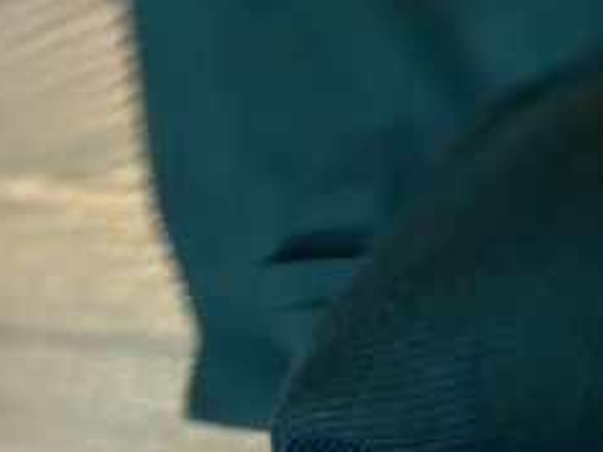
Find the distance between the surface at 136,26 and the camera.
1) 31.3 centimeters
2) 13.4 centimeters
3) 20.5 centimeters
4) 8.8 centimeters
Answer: 1
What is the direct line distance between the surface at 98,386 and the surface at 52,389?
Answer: 3.2 centimeters
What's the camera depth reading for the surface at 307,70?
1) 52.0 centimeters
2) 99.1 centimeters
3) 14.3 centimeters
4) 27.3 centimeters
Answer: 4
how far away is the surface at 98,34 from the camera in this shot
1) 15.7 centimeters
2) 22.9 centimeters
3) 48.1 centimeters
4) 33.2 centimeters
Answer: 4
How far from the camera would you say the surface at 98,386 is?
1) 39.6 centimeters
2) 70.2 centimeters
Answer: 1
